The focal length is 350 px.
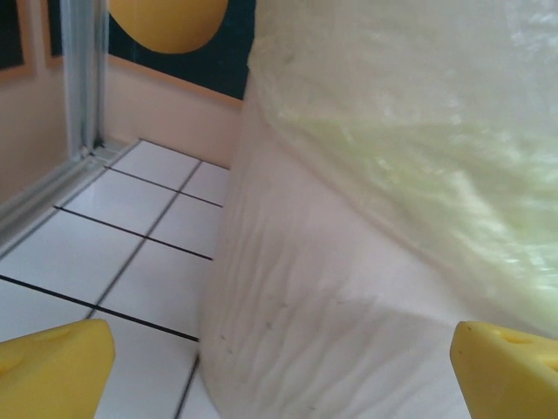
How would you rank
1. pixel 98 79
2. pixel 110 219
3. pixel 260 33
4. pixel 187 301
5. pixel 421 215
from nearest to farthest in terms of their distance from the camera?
pixel 421 215 → pixel 260 33 → pixel 187 301 → pixel 110 219 → pixel 98 79

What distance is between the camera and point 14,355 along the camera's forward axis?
7.1cm

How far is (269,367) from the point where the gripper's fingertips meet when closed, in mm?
108

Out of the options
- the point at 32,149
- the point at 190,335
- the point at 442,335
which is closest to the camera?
the point at 442,335

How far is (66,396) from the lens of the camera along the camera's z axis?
0.248 ft

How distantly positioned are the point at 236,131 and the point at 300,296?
0.404 m

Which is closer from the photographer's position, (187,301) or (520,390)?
(520,390)

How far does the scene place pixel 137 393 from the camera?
0.257 m

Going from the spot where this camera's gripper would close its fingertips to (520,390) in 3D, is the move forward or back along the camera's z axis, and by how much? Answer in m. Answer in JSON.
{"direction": "back", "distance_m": 0.025}

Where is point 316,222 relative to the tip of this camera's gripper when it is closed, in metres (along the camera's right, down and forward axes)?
(0.013, -0.030, 0.035)

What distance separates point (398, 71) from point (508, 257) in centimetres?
5.9

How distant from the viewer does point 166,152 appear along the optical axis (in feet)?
1.748

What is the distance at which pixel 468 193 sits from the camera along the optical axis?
9.1 centimetres

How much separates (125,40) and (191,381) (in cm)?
43.2

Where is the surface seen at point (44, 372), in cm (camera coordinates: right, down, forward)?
(-4.7, 3.2, 6.8)

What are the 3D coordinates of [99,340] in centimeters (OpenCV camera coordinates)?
(-4.6, 3.3, 8.8)

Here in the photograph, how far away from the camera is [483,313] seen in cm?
10.8

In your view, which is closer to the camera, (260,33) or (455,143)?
(455,143)

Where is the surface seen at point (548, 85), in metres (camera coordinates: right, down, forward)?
(0.058, -0.027, 0.073)

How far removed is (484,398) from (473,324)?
0.055ft

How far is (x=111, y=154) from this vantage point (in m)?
0.502

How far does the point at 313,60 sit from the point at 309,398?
0.530 feet

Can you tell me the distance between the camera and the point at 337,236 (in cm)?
12.4

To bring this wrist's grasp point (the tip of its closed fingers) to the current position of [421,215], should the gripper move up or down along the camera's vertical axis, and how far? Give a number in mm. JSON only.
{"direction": "up", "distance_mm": 33}

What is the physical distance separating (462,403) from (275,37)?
0.556 ft

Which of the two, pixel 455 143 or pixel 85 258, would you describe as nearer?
pixel 455 143

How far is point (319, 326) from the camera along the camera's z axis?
0.150 metres
